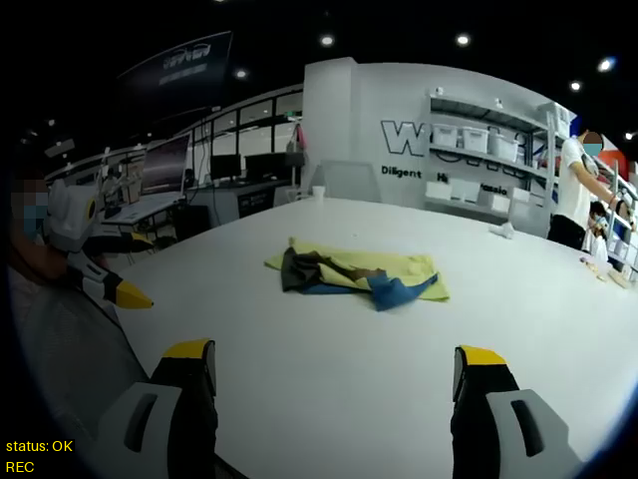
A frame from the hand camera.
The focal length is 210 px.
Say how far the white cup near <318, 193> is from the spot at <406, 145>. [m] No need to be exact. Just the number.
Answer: 1.9
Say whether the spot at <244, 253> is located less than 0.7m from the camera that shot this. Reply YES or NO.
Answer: YES
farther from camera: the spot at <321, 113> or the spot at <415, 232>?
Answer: spot at <321, 113>
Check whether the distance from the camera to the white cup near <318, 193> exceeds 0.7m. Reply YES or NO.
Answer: YES
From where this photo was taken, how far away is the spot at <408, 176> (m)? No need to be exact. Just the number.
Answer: 2.5
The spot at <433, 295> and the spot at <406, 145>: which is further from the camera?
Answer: spot at <406, 145>
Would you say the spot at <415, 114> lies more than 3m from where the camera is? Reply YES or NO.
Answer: NO
